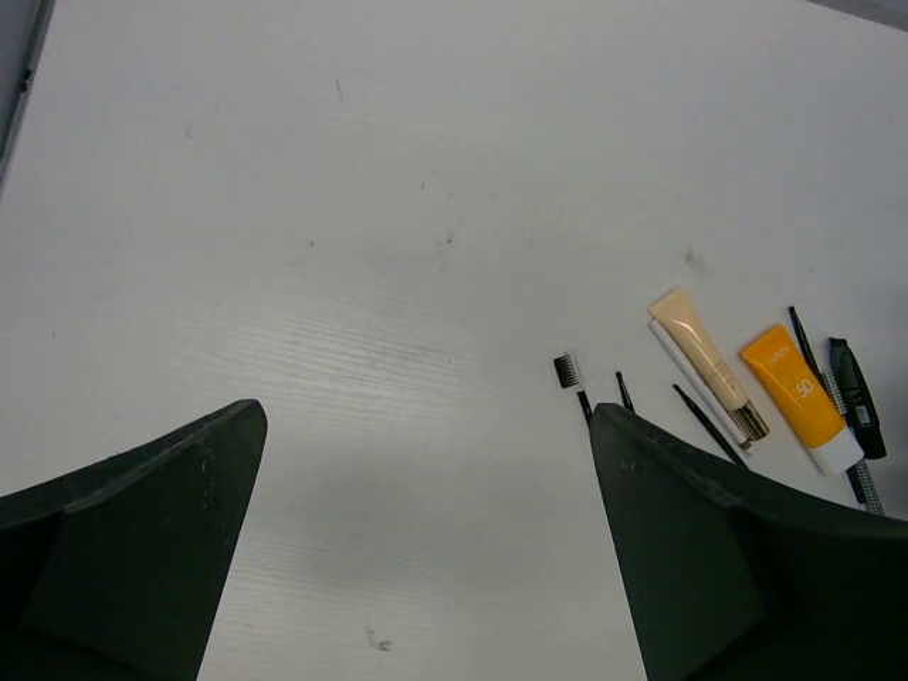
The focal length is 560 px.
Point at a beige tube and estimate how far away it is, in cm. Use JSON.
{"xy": [676, 312], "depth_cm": 41.1}
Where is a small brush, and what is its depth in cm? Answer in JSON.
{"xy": [565, 368], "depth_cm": 39.5}
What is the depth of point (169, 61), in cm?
37.5
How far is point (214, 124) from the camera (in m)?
0.38
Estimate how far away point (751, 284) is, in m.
0.43
